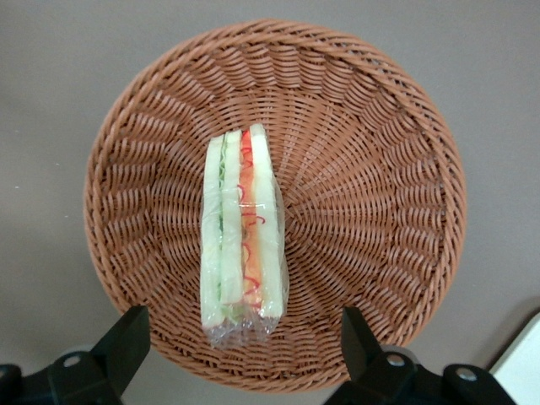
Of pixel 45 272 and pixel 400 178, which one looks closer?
pixel 400 178

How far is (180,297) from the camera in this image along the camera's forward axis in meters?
0.306

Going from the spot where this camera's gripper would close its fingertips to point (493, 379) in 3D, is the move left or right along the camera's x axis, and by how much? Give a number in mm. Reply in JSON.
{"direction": "right", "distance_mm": 76}

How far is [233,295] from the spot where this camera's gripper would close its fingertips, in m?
0.027

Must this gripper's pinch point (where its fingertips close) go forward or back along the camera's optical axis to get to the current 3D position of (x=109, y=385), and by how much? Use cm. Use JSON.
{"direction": "back", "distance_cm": 7.6}

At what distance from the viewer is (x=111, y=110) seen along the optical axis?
0.240m

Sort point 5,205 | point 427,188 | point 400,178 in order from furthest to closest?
point 5,205
point 400,178
point 427,188

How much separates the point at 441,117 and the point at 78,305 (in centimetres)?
37.2

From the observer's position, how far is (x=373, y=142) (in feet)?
0.910

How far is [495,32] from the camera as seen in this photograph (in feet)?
0.876

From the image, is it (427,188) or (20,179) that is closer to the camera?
(427,188)

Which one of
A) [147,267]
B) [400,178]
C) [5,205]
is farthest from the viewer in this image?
[5,205]

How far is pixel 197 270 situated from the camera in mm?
307

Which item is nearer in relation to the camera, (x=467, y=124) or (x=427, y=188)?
(x=427, y=188)

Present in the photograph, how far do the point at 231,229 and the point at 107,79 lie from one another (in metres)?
0.191

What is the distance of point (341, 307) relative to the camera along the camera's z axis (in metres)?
0.306

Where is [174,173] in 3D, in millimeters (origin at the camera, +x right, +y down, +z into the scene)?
(-87, -30, 289)

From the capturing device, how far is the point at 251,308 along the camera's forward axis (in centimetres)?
18.8

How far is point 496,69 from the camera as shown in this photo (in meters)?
0.272

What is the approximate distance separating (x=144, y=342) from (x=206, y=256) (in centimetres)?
6.9

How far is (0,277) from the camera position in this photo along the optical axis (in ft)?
1.090

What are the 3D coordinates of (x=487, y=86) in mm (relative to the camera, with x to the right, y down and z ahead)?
(182, -102, 275)

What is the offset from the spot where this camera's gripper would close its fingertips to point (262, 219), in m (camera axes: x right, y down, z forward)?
(0.006, -0.044, 0.050)

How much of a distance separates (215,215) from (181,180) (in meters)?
0.087

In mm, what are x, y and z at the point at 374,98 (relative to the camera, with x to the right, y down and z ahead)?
(76, -81, 243)

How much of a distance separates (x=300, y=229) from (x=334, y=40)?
0.151 meters

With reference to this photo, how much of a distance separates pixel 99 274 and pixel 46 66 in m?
0.191
